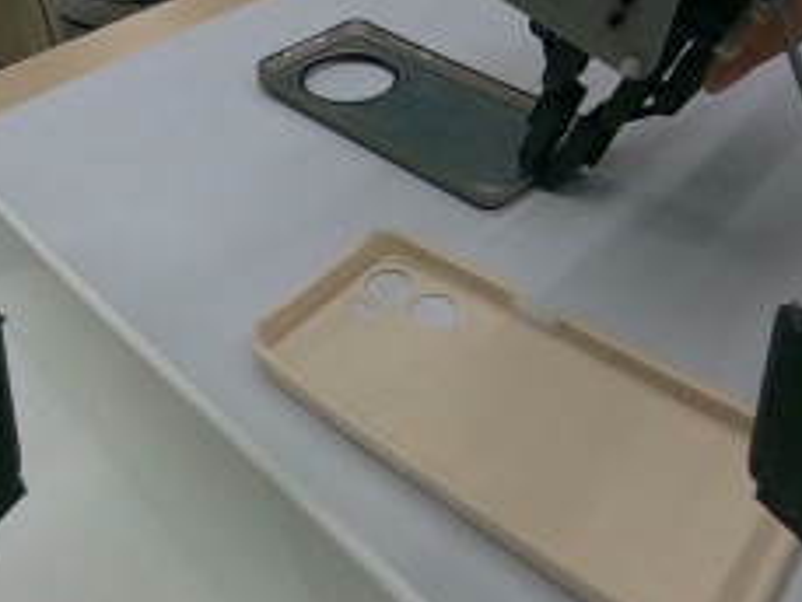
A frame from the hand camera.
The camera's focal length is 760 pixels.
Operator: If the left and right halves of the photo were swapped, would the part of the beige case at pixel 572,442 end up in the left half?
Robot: yes
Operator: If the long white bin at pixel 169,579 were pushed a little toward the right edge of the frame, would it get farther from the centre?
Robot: no
